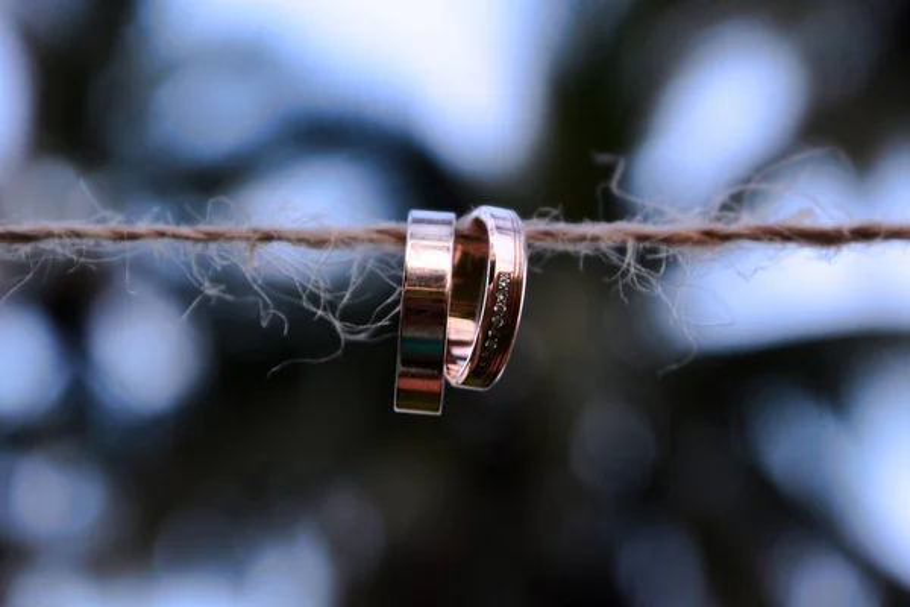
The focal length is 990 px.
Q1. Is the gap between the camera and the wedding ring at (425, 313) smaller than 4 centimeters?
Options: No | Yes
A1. No

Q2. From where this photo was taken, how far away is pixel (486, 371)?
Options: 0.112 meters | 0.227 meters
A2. 0.112 meters

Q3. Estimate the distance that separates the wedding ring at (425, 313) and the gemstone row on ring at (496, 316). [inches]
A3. 0.3 inches.

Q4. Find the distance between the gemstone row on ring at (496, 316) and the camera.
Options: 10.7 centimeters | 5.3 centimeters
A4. 10.7 centimeters

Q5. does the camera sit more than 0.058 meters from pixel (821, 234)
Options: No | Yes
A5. Yes

